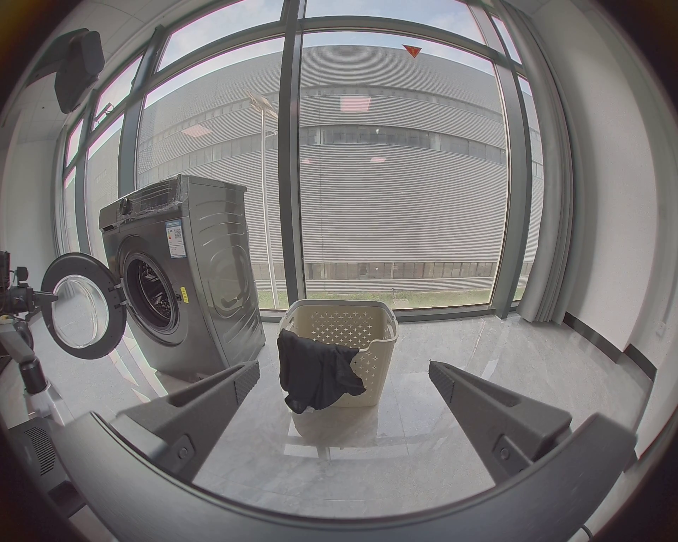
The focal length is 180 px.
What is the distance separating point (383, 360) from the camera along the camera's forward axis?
0.522 metres

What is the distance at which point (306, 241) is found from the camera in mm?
1076

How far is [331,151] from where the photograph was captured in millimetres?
901

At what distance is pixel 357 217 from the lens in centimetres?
102.4

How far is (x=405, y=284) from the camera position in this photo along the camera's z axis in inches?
45.75

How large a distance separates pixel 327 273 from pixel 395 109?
1059 mm

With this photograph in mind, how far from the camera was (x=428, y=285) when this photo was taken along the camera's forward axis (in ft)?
3.821

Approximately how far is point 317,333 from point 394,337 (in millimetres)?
394

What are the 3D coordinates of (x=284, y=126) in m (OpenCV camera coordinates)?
(-0.279, -0.730, 0.761)

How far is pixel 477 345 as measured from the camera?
0.874m

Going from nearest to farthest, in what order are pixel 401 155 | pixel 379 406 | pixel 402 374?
pixel 379 406, pixel 402 374, pixel 401 155

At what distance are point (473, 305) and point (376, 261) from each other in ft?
2.887

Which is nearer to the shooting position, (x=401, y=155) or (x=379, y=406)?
(x=379, y=406)

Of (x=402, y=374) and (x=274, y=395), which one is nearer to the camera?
(x=274, y=395)

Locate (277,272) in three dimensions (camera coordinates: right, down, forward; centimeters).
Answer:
(-38.9, 1.4, 112.8)

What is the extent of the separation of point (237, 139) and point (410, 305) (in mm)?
1562

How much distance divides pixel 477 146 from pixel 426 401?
1.441 metres

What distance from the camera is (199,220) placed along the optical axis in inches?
18.75

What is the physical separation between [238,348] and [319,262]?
65.2cm

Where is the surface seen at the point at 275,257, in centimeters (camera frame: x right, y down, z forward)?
(-39.2, -8.4, 109.7)

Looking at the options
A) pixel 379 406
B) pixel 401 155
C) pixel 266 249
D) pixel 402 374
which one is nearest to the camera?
pixel 379 406

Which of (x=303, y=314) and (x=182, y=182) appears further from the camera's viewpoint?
(x=303, y=314)

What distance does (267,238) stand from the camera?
3.489 ft
